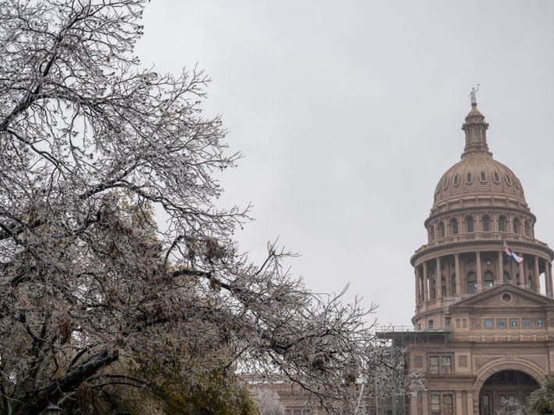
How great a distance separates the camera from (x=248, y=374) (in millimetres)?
14741

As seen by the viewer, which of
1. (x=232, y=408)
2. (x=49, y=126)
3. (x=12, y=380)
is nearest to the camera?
(x=49, y=126)

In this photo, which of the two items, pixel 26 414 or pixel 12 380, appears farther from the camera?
pixel 12 380

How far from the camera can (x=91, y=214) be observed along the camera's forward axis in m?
11.1

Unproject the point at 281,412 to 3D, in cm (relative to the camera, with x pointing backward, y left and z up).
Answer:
(-7938, -39, -1865)

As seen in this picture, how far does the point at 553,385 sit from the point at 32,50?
62770mm

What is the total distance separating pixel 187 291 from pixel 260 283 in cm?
107

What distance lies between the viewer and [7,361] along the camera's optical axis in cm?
1681

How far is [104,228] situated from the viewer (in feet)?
36.6

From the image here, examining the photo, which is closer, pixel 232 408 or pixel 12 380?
pixel 12 380

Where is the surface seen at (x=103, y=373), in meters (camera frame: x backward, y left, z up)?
(-15.49, 3.08, -2.94)

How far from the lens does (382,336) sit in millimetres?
14122

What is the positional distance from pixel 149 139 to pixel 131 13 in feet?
5.16

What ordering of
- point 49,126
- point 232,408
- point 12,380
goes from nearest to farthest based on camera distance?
point 49,126, point 12,380, point 232,408

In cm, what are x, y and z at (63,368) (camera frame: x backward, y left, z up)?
(-1987, 485, -367)

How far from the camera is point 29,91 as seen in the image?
10128 mm

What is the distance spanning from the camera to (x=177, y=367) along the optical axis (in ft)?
45.3

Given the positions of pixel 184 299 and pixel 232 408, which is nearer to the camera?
pixel 184 299

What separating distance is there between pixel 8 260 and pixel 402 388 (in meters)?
5.99

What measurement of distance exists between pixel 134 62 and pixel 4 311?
11.5ft

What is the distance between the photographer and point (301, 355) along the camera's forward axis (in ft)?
39.9

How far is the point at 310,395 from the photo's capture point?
43.4 ft

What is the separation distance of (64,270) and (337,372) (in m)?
4.32
